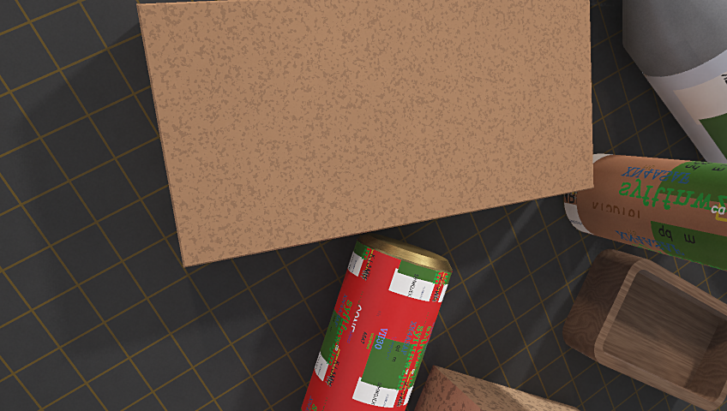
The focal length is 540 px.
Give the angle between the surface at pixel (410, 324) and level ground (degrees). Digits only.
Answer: 3
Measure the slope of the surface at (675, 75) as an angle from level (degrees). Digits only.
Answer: 77
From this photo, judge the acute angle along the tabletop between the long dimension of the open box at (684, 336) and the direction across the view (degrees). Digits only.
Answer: 27
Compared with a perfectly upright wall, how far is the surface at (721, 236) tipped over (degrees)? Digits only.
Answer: 0
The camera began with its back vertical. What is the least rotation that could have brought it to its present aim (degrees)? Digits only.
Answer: 68
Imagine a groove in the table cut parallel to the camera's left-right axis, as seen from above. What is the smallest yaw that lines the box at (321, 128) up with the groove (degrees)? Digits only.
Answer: 6
